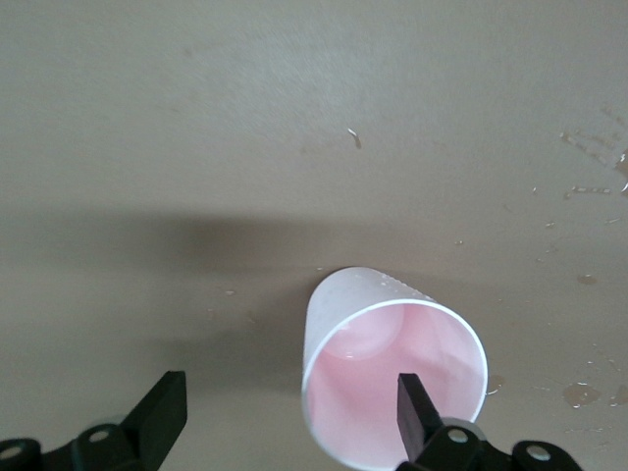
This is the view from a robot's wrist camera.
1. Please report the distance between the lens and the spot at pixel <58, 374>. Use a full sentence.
Along the camera's viewing axis, the spot at pixel <58, 374> is 8.4 inches out.
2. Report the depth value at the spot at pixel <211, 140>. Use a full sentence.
Relative to the camera, the spot at pixel <211, 140> sits at a depth of 7.8 inches.
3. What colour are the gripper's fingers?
The gripper's fingers are black.
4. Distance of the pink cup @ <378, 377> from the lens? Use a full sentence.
Seen from the camera, the pink cup @ <378, 377> lies at a depth of 8.3 inches.
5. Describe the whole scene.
A cup with a white outside and a pinkish inside lies on its side on a plain greyish-beige surface. Two dark gripper fingers reach in from the bottom edge, one of them overlapping the cup's opening. Drops of clear liquid are scattered on the surface, mostly towards the right, and a soft shadow falls to the left of the cup.
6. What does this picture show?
It shows a cup tipped on its side on a wet-spotted, plain surface, with a robot gripper's open fingers at the bottom of the view.
